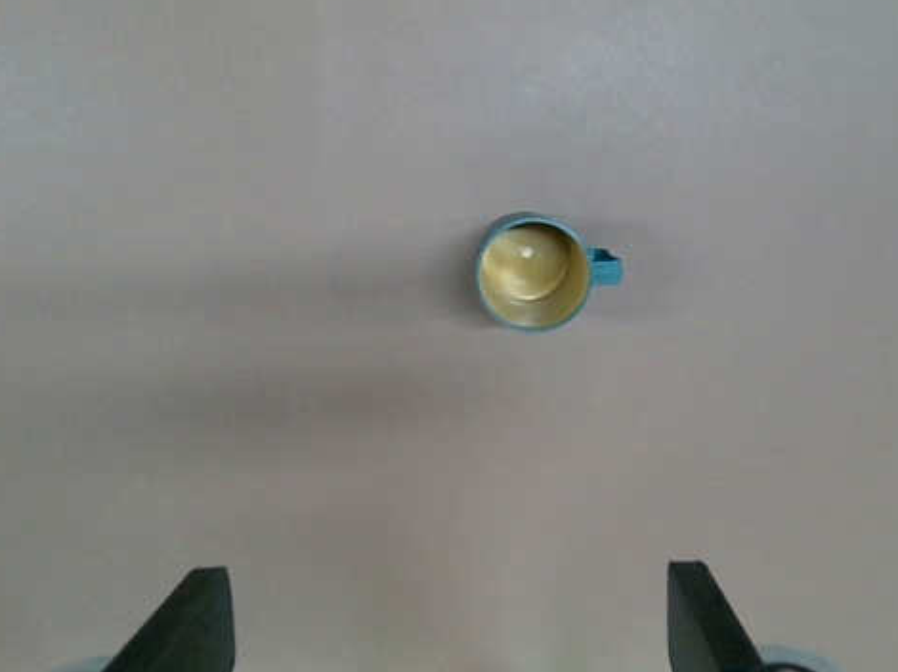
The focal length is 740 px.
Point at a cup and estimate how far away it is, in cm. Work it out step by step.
Location: (535, 272)
Edges: (482, 242), (583, 305)
Span in pixels = √((583 - 482)² + (305 - 242)²) = 119 px
True span ≈ 9.8 cm
Depth = focal length × true span / span in pixels = 740 × 9.8 / 119 = 60.9 cm
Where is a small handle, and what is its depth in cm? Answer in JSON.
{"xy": [606, 268], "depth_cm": 57.2}
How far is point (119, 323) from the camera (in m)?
0.617
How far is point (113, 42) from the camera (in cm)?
57.0
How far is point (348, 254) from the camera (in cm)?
61.0
